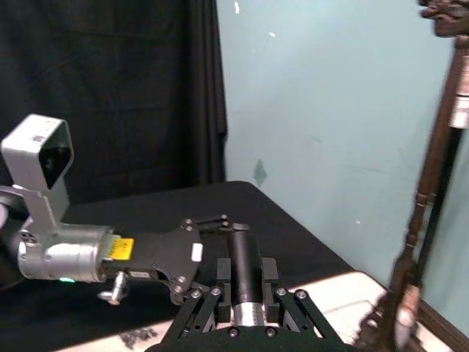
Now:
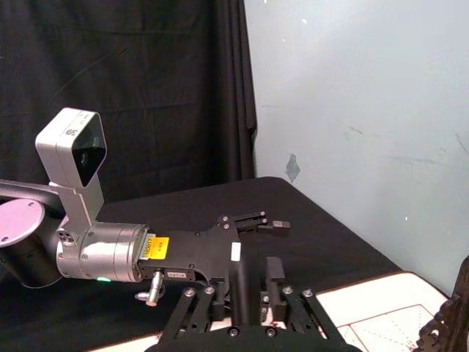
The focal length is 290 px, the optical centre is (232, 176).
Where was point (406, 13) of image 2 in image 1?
[358, 37]
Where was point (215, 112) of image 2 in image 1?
[187, 116]
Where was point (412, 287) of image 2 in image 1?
[362, 285]
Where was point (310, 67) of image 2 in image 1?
[277, 78]
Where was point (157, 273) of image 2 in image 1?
[121, 272]
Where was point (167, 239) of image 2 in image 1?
[132, 240]
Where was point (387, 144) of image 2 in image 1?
[342, 154]
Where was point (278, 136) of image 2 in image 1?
[247, 141]
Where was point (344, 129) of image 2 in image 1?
[306, 138]
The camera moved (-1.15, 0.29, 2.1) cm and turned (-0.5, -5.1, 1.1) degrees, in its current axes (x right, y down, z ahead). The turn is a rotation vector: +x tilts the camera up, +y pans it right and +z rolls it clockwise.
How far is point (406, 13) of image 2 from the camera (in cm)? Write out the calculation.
Same point in image 1: (358, 37)
Lens distortion: small
With the camera's turn undone = (358, 37) rotated by (0.5, 5.1, -1.1) degrees = (388, 25)
Shift in x = 388 - 406 = -18 px
Pixels from centre = 388 - 232 = 156 px
Depth = (focal length · move right - pixels from centre · move ahead) / shift = (290 · (-1.15) - 156 · 2.1) / (-18) = (-333.5 - 327.6) / (-18) = -661.1 / (-18) = 36.7 cm
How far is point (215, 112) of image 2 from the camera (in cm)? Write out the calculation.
Same point in image 1: (187, 116)
Lens distortion: small
With the camera's turn undone = (187, 116) rotated by (0.5, 5.1, -1.1) degrees = (212, 115)
Shift in x = 212 - 215 = -3 px, too small to triangulate
Depth ≈ 93.4 cm
